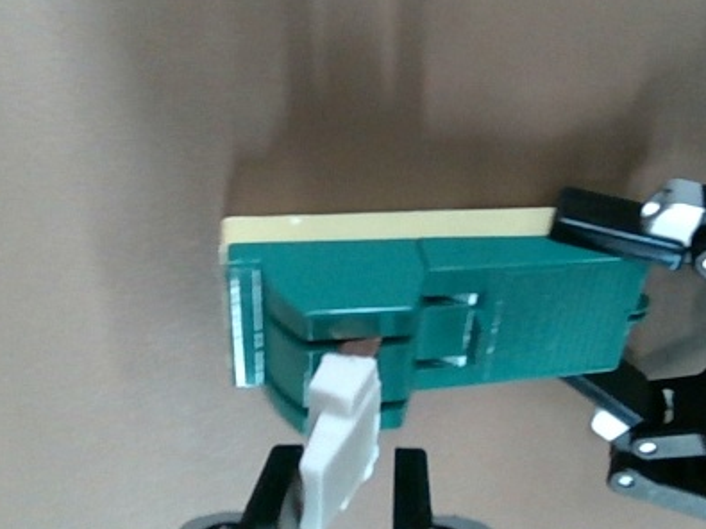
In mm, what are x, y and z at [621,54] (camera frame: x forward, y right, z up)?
(189, 76, 59)

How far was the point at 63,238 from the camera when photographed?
0.641 feet

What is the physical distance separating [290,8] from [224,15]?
0.02m

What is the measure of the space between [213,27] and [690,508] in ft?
0.71

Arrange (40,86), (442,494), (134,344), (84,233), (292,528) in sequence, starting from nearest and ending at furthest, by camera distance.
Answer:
1. (292,528)
2. (40,86)
3. (84,233)
4. (134,344)
5. (442,494)

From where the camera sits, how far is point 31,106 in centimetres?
17.6

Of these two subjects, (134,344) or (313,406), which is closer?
(313,406)

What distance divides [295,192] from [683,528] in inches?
9.42

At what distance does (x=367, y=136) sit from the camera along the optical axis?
191 millimetres

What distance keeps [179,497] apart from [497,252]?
14.6 cm

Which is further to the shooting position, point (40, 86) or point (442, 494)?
point (442, 494)

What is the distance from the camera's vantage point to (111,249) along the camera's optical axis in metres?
0.20

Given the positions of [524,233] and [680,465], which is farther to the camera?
[680,465]

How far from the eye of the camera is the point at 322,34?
0.18 meters

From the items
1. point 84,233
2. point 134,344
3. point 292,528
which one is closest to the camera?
point 292,528

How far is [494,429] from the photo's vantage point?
25.5cm

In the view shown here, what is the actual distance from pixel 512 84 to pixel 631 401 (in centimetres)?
11.2

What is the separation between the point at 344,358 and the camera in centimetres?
15.9

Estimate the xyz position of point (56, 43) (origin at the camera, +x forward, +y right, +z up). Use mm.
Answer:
(170, -72, 54)

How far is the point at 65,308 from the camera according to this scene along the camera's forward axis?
0.677 ft

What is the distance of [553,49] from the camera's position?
0.19 m

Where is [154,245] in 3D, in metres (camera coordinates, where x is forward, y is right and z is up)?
(0.200, -0.056, 0.005)

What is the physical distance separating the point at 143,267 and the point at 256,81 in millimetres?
64
